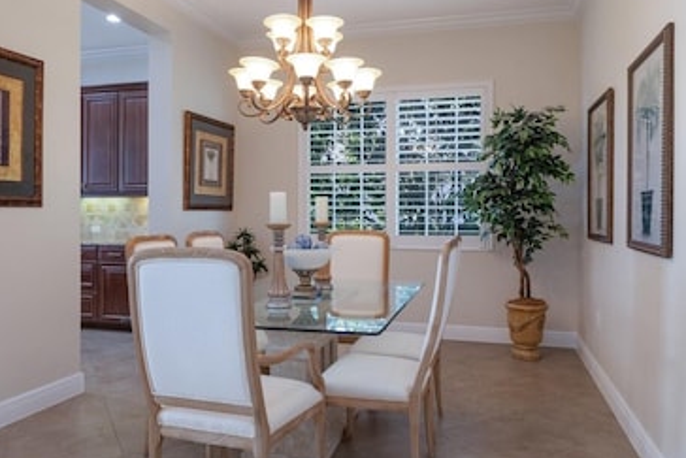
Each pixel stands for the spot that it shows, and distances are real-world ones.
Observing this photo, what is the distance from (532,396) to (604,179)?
148cm

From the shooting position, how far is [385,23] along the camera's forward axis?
512cm

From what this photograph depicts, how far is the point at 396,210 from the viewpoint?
5350 millimetres

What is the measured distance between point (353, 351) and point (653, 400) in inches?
55.0

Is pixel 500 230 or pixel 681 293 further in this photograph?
pixel 500 230

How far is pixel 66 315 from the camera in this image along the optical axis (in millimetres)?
3533

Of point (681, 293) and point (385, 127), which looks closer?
point (681, 293)

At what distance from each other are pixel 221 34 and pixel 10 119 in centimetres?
265

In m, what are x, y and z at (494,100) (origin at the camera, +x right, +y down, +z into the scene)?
(1.36, -1.15, 5.02)

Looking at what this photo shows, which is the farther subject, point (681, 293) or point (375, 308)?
point (375, 308)

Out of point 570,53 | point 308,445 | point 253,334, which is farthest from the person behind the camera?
point 570,53

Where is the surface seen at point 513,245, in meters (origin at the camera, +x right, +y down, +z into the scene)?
(1.39, 0.14, 4.59)

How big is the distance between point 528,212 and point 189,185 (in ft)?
9.21

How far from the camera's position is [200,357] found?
6.25 ft

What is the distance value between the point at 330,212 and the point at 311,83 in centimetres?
281

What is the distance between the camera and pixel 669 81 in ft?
7.48

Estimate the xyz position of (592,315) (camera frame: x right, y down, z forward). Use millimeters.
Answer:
(1826, 632, 4130)

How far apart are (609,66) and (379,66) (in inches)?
90.0

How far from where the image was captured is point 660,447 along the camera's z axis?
2425 mm

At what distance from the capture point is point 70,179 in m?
3.57

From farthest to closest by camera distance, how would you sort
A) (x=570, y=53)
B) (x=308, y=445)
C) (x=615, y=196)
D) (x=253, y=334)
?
(x=570, y=53)
(x=615, y=196)
(x=308, y=445)
(x=253, y=334)

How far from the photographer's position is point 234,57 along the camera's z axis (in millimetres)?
5633

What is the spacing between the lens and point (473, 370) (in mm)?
4171
